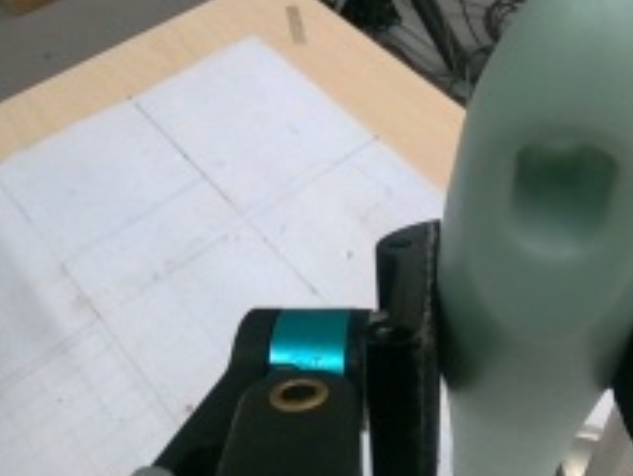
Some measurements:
Operator: Estimate how far from the lens the spot at pixel x=551, y=339 is.
Robot: 0.081 m.
Operator: Could you estimate how far the spot at pixel x=56, y=217 is from the camera?
Robot: 0.605 m.
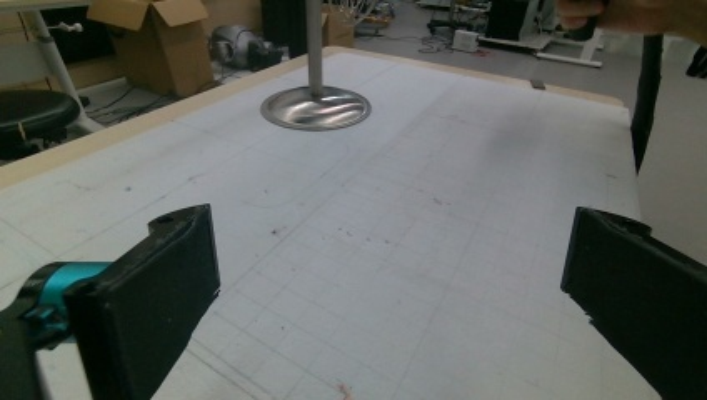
Operator: Estimate how far from the lens the spot at pixel x=514, y=215 is.
Robot: 0.320 m.
Operator: Could you estimate how far the spot at pixel x=172, y=32 is from the camera?
Robot: 1.924 m.
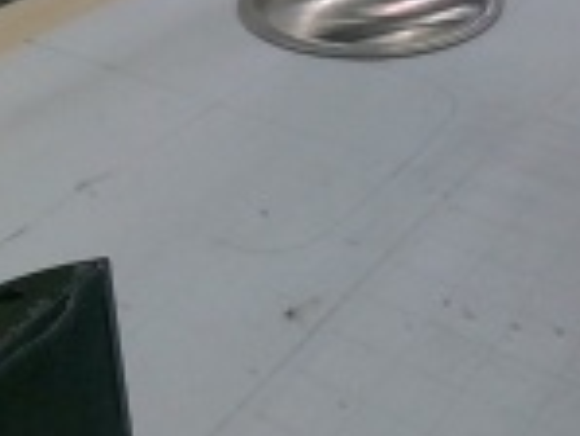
Operator: Estimate how far from the lens the spot at pixel x=184, y=173 is.
Robot: 0.364 m.
Operator: Could you estimate how far the spot at pixel x=142, y=402 is from the camera?
Robot: 0.266 m.
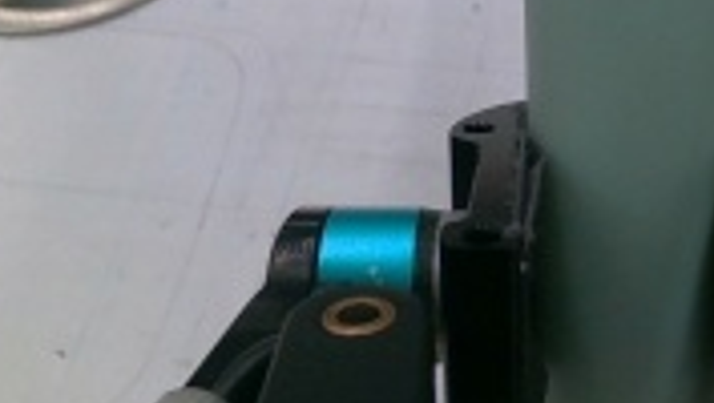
Operator: Estimate how far from the lens the spot at pixel x=207, y=147 is.
Robot: 0.321 m.
Operator: Could you estimate how far the spot at pixel x=538, y=171 is from the camera?
Robot: 0.081 m.
